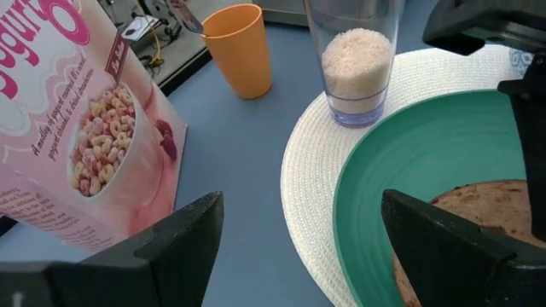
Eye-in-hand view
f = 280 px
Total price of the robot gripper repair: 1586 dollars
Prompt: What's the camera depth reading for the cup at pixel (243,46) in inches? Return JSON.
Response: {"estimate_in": 12.9}

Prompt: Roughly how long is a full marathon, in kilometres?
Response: About 42 kilometres

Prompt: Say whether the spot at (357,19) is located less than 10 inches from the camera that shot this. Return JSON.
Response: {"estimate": true}

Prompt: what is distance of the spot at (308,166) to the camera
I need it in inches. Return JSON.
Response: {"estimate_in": 11.7}

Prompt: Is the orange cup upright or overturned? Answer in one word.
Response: Upright

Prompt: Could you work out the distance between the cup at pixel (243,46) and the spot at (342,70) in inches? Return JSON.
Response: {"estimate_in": 5.2}

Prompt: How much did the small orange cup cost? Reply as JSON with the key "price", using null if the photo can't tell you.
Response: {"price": null}

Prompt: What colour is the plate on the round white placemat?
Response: Green

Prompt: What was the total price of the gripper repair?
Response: 1586 dollars

